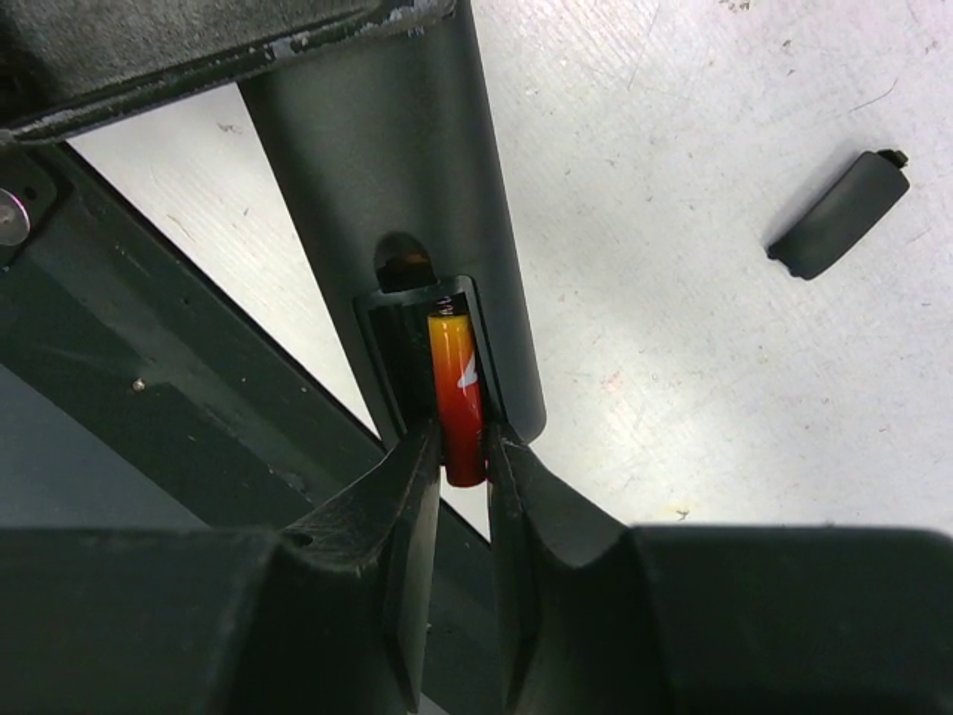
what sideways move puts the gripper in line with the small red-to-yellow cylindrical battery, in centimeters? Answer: left 0.1
